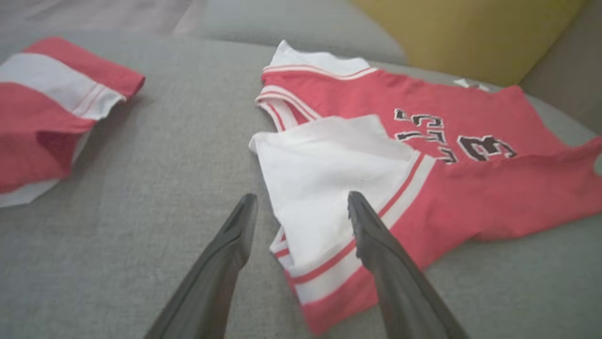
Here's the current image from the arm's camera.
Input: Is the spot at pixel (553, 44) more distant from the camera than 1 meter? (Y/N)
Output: N
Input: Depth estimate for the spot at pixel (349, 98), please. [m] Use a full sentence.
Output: From the lens, the spot at pixel (349, 98) is about 0.249 meters away.
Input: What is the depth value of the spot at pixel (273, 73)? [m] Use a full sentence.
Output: The spot at pixel (273, 73) is at a depth of 0.248 meters.
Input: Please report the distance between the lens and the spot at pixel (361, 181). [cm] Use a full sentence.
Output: The estimated depth of the spot at pixel (361, 181) from the camera is 16.3 centimeters.
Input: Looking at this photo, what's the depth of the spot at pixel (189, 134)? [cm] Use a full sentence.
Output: From where the picture was taken, the spot at pixel (189, 134) is about 18.0 centimeters away.
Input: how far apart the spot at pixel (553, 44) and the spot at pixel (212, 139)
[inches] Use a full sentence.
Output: From the spot at pixel (553, 44) to the spot at pixel (212, 139) it is 36.4 inches.
